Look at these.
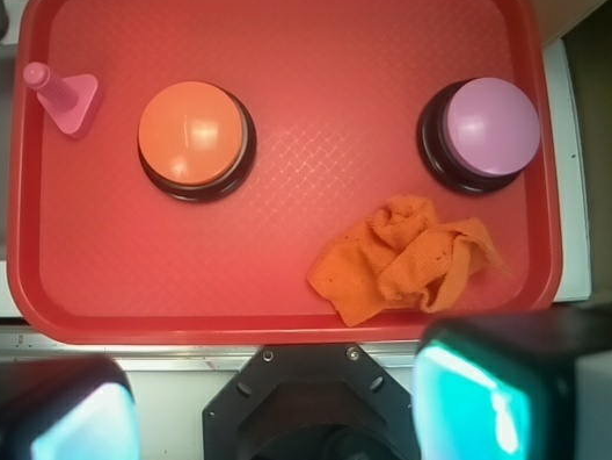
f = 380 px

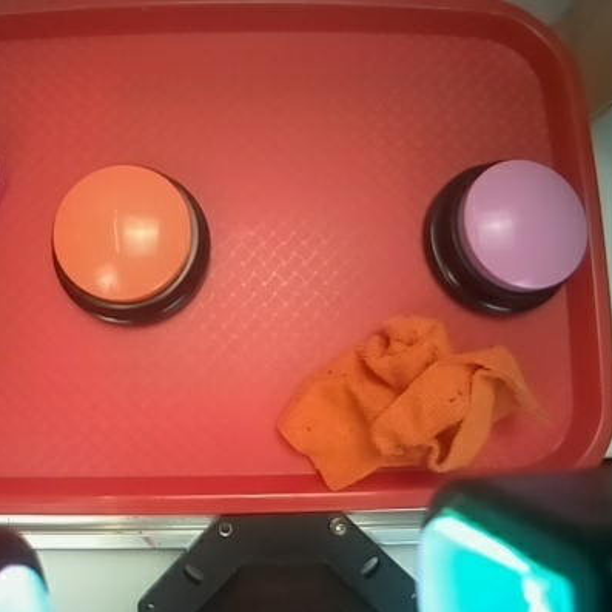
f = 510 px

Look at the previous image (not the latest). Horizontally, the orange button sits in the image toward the left.
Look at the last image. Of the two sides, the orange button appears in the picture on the left.
